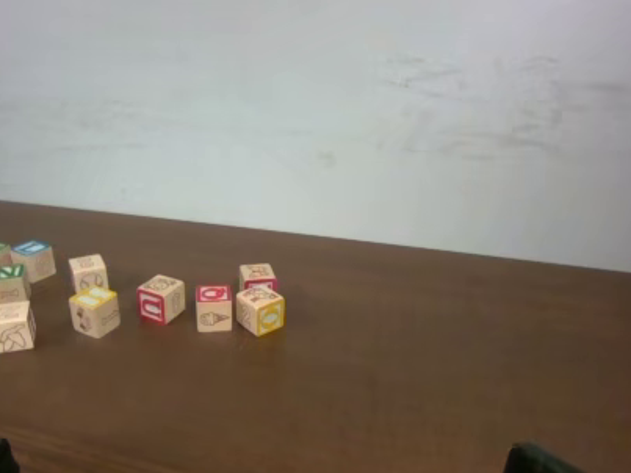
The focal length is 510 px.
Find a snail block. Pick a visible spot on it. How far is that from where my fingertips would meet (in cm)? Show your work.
Where the fingertips would meet: at (255, 467), depth ≈ 9.5 cm
Snail block: at (215, 298), depth ≈ 43.8 cm
Ahead = object depth - fingertip depth = 43.8 - 9.5 = 34.3 cm
Right of the fingertips ≈ -3.6 cm
Down from the fingertips ≈ -1.9 cm
Total distance = sqrt(ahead^2 + right^2 + down^2) = sqrt(34.3^2 + (-3.6)^2 + (-1.9)^2) = 34.5 cm
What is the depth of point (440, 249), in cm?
60.4
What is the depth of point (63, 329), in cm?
44.2
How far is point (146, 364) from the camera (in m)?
0.402
